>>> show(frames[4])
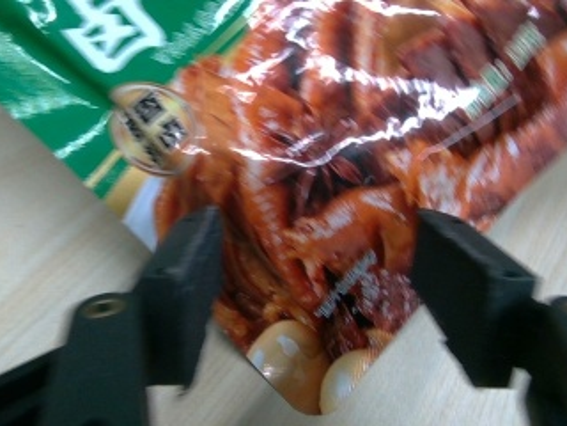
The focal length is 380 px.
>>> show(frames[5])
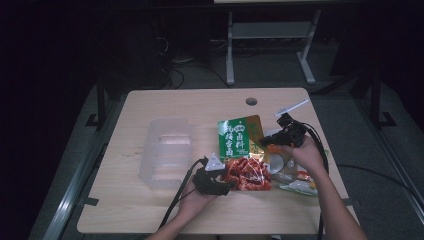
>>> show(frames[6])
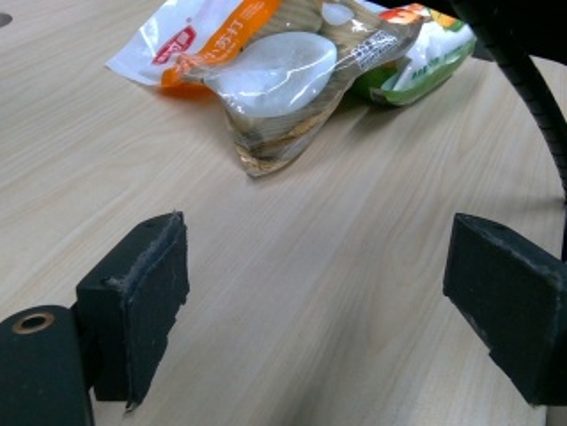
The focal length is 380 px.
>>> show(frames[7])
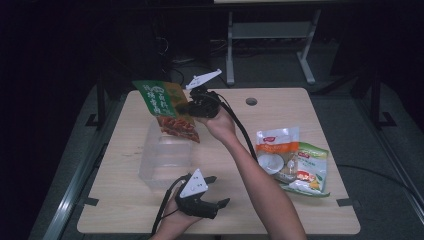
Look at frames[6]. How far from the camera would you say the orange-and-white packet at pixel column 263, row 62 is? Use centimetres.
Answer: approximately 26.0 centimeters
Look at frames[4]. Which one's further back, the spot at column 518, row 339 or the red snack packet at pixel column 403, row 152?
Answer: the red snack packet at pixel column 403, row 152
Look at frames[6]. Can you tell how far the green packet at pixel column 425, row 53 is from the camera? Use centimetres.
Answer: approximately 26.1 centimeters
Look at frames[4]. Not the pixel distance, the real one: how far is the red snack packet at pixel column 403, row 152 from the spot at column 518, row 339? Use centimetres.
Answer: approximately 4.9 centimeters
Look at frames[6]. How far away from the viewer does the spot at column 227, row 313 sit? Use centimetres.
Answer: approximately 17.3 centimeters
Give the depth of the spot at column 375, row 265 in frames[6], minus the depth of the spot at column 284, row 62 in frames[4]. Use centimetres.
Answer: 10.0 centimeters
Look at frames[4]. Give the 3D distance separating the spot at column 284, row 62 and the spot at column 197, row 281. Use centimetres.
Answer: approximately 5.7 centimeters
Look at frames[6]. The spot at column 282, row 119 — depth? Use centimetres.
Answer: approximately 23.6 centimeters
